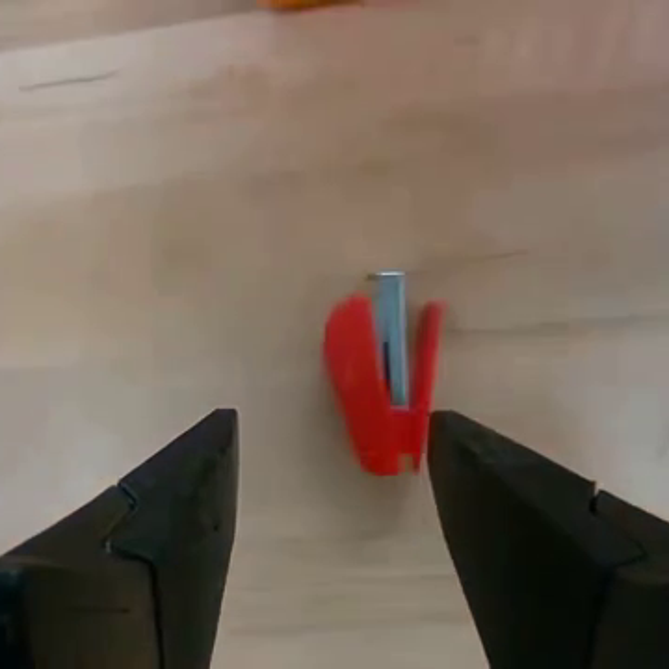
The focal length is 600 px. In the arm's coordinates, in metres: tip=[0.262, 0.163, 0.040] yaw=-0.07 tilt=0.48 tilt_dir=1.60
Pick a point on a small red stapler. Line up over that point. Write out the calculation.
Small red stapler: pixel (381, 376)
Where the gripper would land: (326, 438)
Gap right in the image ≈ 0.013 m
Gap up in the image ≈ 0.014 m
Image right, in the arm's axes = (cos(yaw), sin(yaw)) = (cos(-0.07), sin(-0.07)) = (0.998, -0.070)
Image up, in the arm's axes = (-sin(yaw), cos(yaw)) = (0.070, 0.998)
Move = gap right × image right + gap up × image up = 0.013 × (0.998, -0.070) + 0.014 × (0.070, 0.998) = (0.014, 0.013) m
Goal = tip + move = (0.262, 0.163) + (0.014, 0.013) = (0.276, 0.176) m
Length of the move = √(0.014² + 0.013²) = 0.019 m
Already lined up (within 0.02 m)? 0.019 < 0.02, so yes
